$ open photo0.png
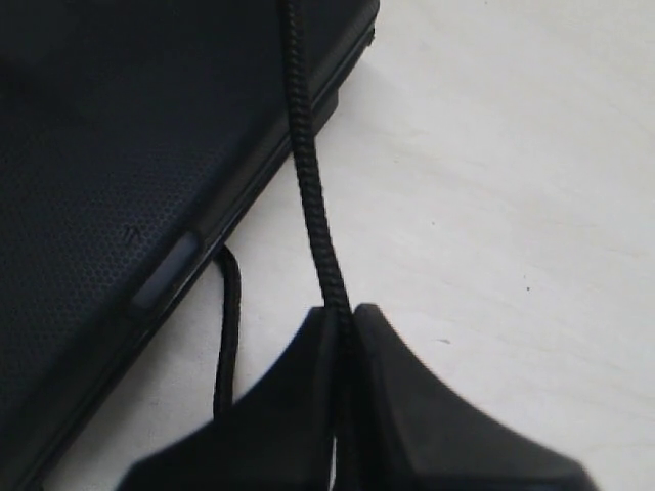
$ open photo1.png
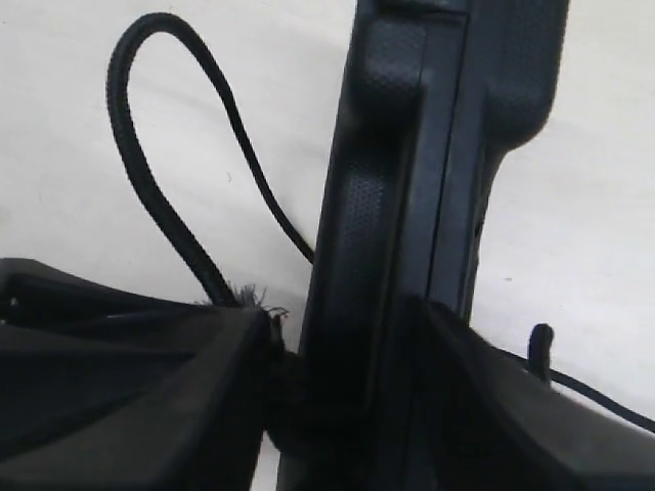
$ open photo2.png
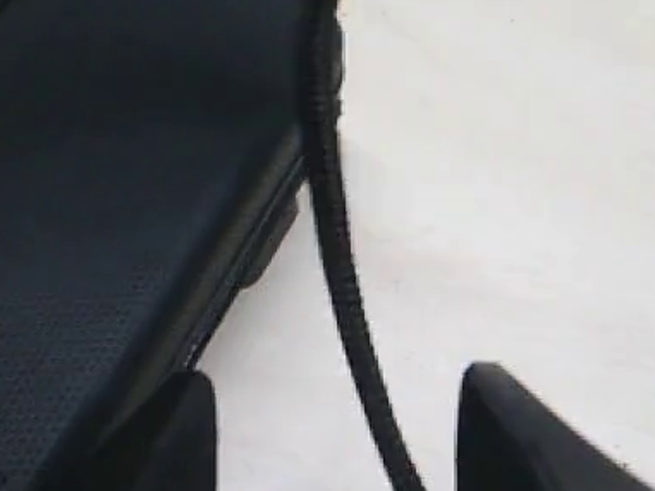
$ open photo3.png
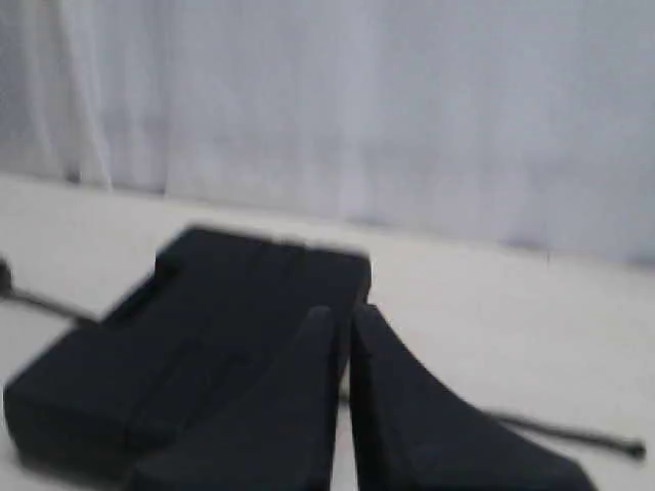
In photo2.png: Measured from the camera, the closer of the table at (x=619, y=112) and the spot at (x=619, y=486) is the spot at (x=619, y=486).
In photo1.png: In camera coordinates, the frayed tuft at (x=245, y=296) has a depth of 357mm.
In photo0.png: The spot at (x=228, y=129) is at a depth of 151mm.
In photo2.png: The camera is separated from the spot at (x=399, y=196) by 260mm.
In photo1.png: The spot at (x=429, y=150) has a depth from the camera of 128mm.
